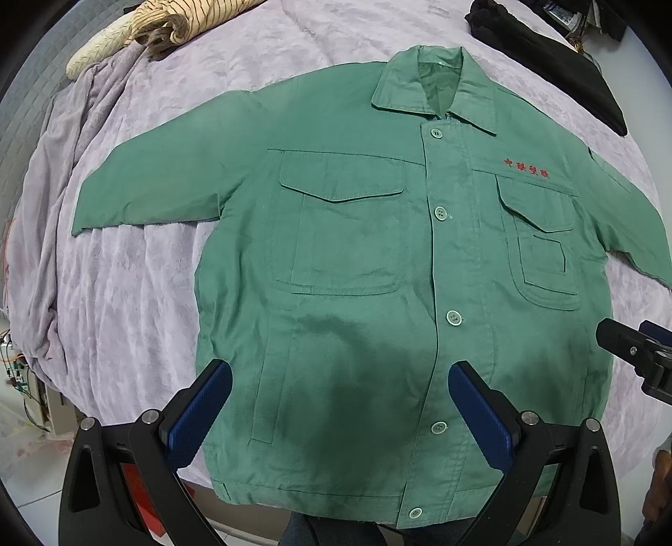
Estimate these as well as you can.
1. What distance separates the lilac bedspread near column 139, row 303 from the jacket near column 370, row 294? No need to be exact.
I get 295 mm.
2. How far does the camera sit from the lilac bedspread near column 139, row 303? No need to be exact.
Approximately 269 mm.
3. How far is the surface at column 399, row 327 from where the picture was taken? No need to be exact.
The surface at column 399, row 327 sits about 233 mm away.
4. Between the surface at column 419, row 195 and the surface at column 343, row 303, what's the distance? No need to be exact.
148 mm
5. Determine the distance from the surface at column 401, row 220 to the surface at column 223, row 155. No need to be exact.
Roughly 243 mm in a straight line.
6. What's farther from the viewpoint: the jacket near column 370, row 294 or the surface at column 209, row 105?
The surface at column 209, row 105 lies farther out.
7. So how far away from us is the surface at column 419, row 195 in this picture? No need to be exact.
It's 268 mm away.
